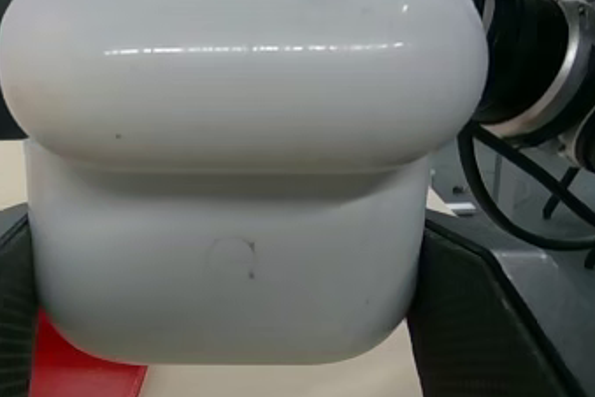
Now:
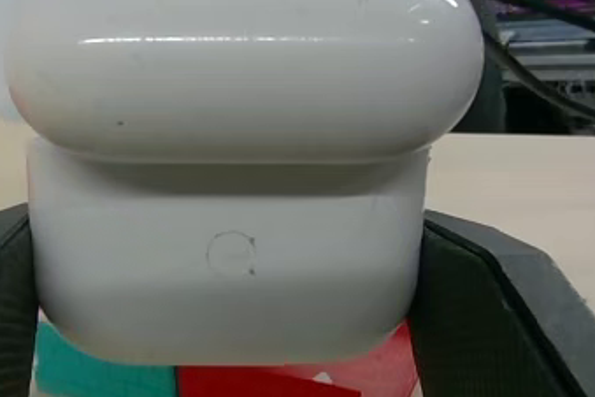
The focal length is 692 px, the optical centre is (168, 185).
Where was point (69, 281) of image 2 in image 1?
moved
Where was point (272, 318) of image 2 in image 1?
moved
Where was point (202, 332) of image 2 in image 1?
moved
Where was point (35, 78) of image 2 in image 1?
moved
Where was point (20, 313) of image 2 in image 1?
on the gripper
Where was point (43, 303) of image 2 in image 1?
on the gripper
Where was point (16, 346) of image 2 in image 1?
on the gripper
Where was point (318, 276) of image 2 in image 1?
moved
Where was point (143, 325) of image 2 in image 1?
moved
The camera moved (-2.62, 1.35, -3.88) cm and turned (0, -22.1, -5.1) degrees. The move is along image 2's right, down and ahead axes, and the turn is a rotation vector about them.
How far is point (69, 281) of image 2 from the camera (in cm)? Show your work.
Same point in image 1: it moved, so can't triangulate
Estimated depth ≈ 8.6 cm
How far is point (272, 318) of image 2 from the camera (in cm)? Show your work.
Same point in image 1: it moved, so can't triangulate
Estimated depth ≈ 8.4 cm
